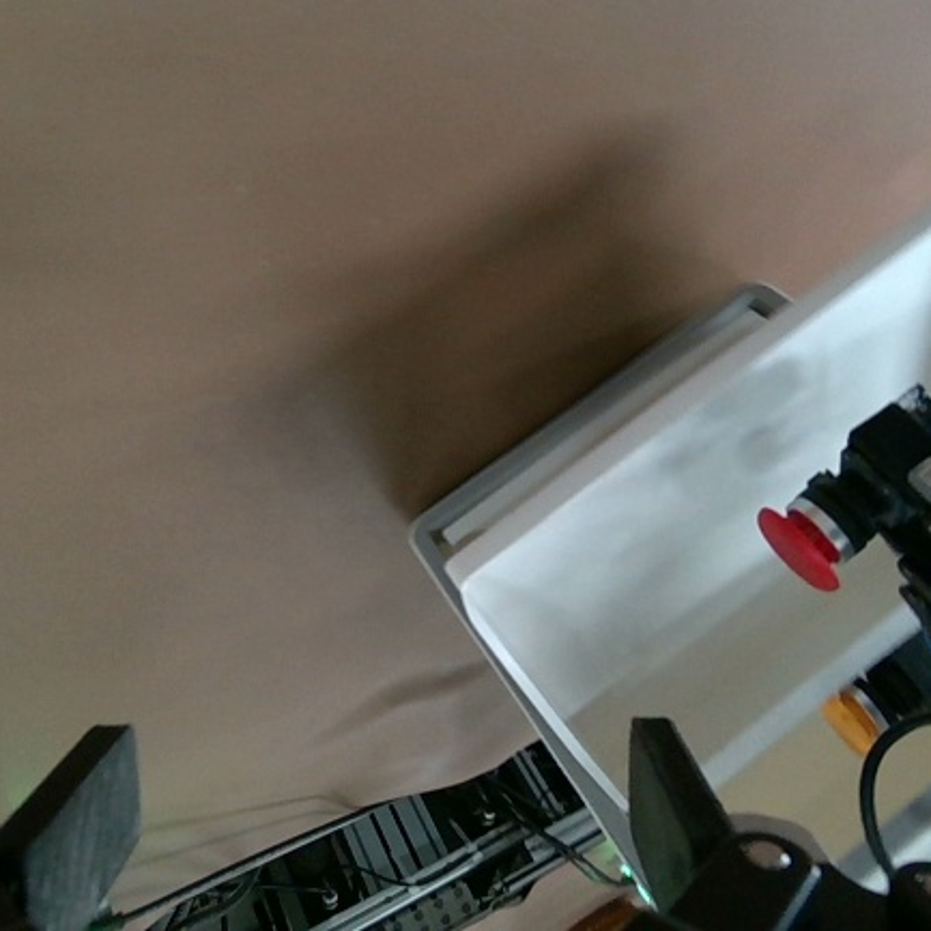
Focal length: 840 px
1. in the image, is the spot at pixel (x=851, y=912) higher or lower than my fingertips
The spot at pixel (x=851, y=912) is lower in the image.
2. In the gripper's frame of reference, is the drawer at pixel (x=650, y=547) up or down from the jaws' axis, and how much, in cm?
The gripper should go 3.2 centimetres down.
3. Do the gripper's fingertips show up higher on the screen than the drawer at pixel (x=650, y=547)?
Nope.
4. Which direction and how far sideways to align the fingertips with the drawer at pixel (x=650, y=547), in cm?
About 12.6 centimetres to the right, I think.
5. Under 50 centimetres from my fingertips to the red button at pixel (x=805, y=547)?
yep
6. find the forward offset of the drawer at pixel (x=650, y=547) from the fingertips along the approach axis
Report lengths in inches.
Something like 11.7 inches.
